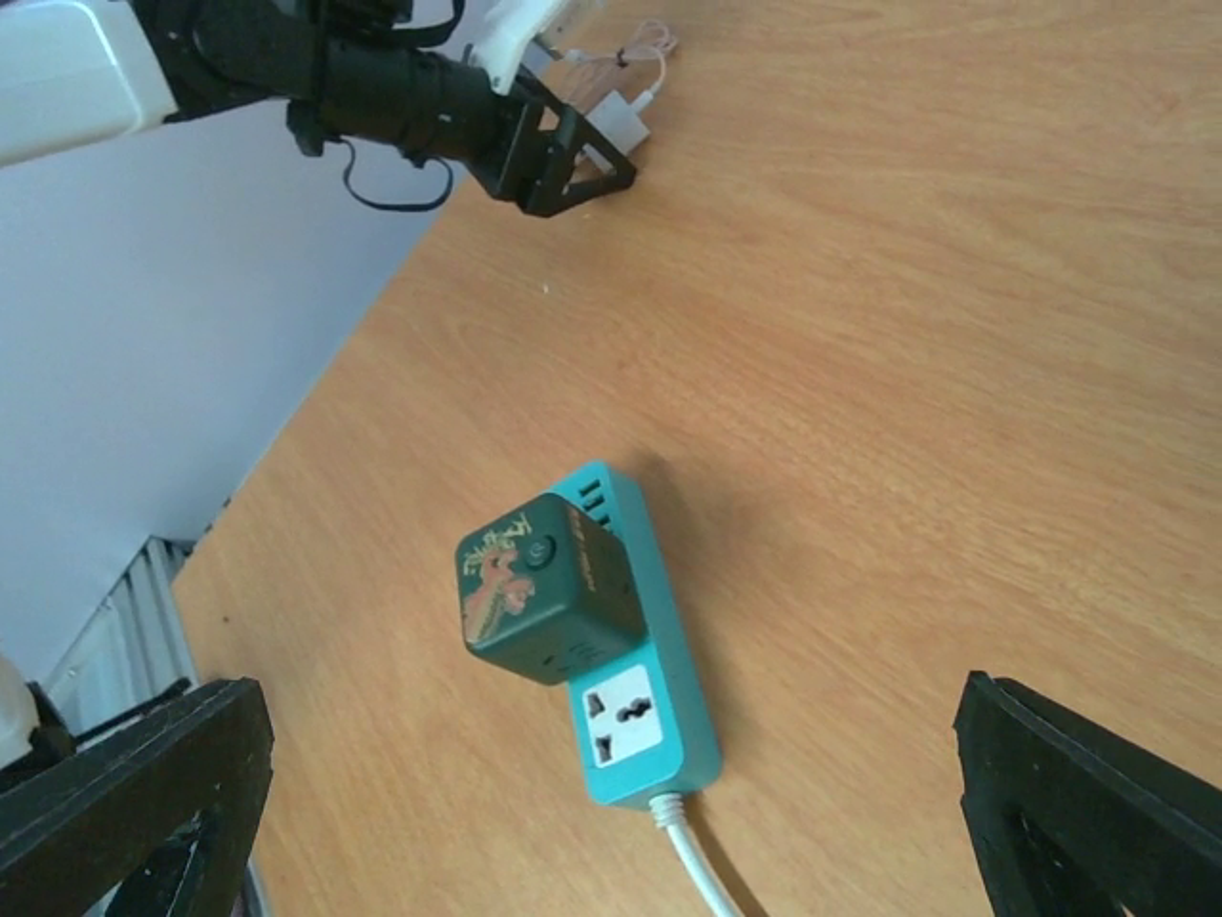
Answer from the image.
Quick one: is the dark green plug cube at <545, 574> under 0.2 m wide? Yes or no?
yes
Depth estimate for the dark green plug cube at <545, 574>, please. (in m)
about 0.291 m
